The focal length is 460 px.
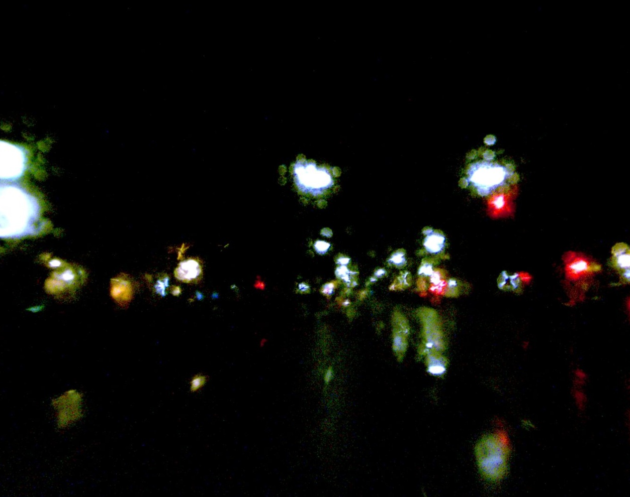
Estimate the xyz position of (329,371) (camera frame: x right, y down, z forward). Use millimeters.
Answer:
(379, 2736, 9856)

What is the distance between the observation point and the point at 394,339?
15549 mm

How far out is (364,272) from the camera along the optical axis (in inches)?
1437

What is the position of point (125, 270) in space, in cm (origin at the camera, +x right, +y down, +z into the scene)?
(-934, 122, 2387)

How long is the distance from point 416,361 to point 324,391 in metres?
3.62

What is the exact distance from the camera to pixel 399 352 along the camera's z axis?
40.7ft

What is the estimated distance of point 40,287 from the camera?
18.2 metres

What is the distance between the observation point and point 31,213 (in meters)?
11.2

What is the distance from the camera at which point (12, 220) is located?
10.8 metres

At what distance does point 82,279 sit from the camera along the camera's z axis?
68.2 ft

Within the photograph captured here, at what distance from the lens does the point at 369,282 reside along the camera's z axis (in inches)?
1435

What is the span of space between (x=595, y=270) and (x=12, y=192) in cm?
6920

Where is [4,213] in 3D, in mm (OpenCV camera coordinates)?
(-6771, -722, 10789)

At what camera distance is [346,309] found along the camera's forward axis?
1434 inches
